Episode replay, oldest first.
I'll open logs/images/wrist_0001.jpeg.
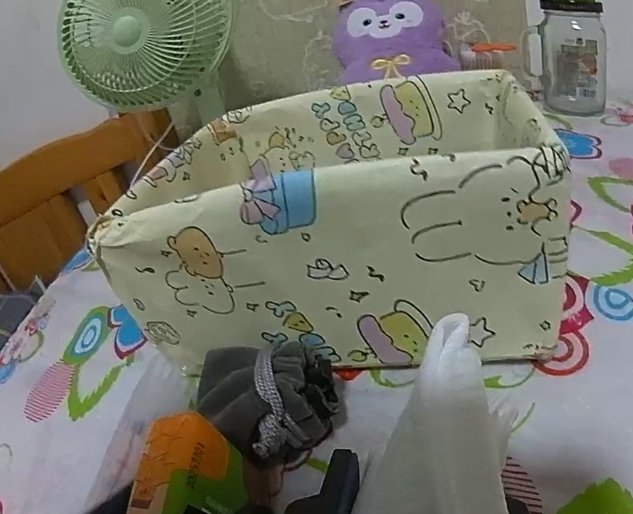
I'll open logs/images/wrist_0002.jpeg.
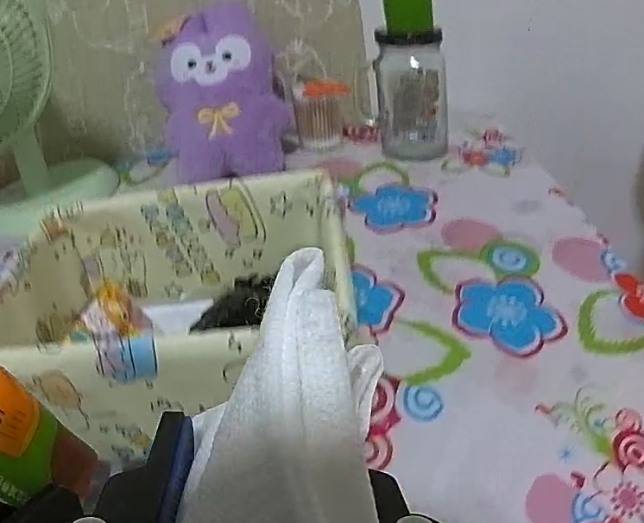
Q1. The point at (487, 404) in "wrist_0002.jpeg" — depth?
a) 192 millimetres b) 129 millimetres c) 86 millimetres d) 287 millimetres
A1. d

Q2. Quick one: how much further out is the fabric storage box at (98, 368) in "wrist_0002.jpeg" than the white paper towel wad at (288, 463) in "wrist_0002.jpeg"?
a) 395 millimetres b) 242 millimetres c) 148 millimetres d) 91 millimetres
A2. c

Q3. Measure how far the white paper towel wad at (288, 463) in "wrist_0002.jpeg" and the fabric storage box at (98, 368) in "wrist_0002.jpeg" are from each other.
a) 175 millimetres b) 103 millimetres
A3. a

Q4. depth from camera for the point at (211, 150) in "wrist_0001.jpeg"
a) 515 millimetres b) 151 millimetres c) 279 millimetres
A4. c

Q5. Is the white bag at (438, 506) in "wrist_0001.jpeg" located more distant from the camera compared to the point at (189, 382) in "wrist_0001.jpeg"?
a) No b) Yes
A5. a

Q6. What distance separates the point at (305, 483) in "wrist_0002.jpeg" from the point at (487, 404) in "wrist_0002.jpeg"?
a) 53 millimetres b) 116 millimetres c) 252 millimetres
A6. c

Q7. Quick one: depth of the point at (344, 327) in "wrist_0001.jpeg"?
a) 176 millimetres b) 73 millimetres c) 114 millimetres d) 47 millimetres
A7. a

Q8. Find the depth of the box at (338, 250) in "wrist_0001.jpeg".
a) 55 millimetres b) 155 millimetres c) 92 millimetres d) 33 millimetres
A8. b

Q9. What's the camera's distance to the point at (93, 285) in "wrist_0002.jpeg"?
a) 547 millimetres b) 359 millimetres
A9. b

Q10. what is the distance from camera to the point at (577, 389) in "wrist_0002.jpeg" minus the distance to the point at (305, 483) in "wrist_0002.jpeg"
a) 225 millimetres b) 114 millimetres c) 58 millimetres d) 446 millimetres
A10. a

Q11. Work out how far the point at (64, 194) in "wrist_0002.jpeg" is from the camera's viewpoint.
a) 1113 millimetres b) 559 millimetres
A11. b

